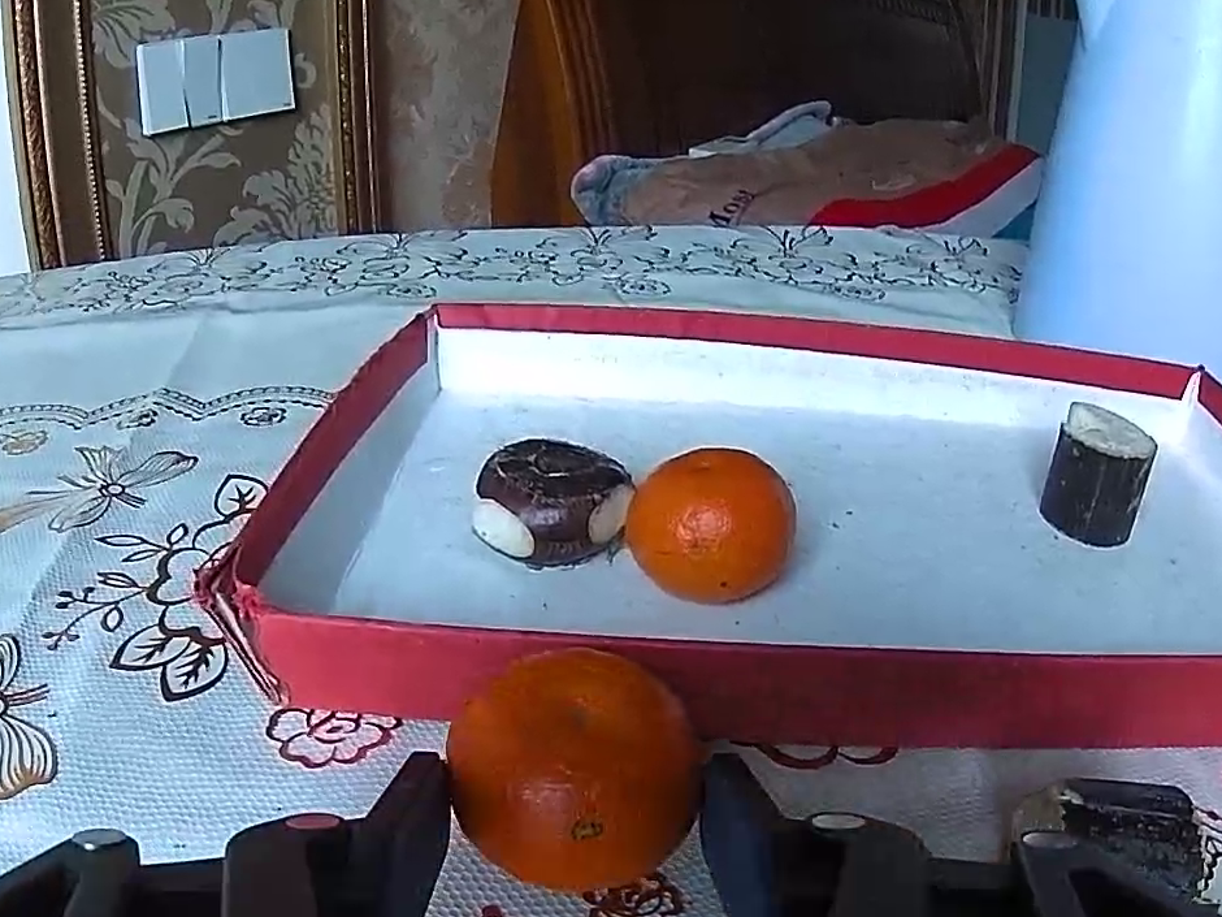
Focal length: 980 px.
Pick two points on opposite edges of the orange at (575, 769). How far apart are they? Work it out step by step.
Physical size ≈ 3.8 cm
Edges: (558, 650), (592, 888)
Size in pixels = √((592 - 558)² + (888 - 650)²) = 240 px
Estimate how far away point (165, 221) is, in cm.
85.3
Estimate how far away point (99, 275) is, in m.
0.545
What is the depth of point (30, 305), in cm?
49.6
